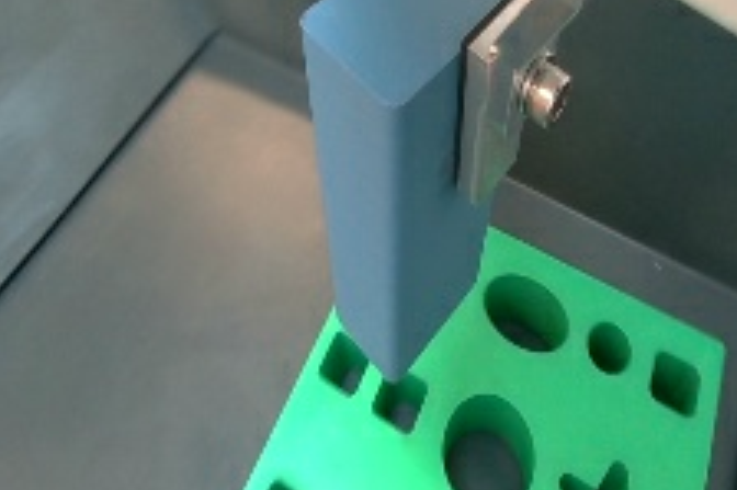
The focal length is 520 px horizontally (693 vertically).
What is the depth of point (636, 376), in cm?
30.7
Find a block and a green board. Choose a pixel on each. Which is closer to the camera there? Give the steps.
Block: at (383, 50), depth ≈ 11.4 cm
Green board: at (537, 475), depth ≈ 28.5 cm
Comparison: 11.4 < 28.5
Answer: block
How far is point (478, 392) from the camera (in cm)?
30.8
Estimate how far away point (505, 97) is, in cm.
12.0
